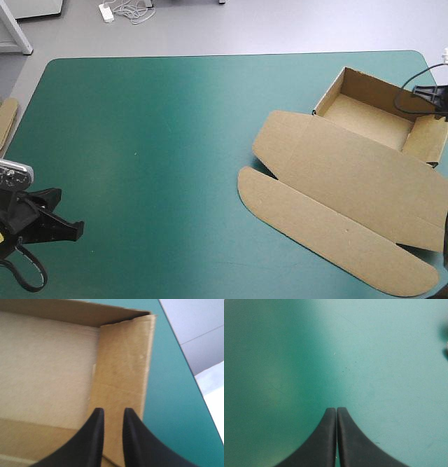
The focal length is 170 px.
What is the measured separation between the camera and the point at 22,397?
29.2cm

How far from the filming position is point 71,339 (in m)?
0.29

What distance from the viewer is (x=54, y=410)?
29.2 centimetres

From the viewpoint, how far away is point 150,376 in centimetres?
30.0

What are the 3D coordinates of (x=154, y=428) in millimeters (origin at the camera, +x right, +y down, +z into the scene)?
(74, 92, 300)

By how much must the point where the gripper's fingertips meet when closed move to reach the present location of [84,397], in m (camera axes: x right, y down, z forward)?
(-0.046, 0.006, 0.169)

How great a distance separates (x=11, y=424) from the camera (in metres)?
0.28

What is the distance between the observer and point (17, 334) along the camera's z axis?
0.29 metres

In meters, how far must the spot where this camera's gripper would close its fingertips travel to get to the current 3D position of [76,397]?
0.18

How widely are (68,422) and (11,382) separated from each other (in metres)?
0.12

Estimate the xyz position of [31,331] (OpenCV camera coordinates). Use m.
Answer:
(-0.132, -0.072, 0.290)

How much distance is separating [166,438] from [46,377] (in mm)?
230

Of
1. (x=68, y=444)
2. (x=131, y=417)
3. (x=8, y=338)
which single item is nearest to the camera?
(x=68, y=444)

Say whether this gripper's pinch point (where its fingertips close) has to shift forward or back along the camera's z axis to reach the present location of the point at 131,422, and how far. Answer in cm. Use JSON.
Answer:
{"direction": "back", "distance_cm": 2.6}

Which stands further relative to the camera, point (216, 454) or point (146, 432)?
point (216, 454)

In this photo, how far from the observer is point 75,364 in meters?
0.29

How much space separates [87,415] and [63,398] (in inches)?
1.94

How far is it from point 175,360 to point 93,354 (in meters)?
0.14

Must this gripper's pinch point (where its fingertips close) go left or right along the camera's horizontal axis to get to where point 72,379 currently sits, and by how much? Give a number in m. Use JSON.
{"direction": "left", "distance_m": 0.067}

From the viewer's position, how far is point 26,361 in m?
0.29

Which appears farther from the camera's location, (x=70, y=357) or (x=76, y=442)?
(x=70, y=357)

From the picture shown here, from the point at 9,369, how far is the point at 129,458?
0.27m

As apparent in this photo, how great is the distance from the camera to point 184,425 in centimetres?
30.2

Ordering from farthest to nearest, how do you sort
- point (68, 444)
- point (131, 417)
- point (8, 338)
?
point (8, 338) > point (131, 417) > point (68, 444)

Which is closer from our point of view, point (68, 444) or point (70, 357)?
point (68, 444)

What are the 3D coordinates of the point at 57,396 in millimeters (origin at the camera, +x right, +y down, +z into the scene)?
(-92, 37, 292)

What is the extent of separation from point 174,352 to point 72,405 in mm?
197
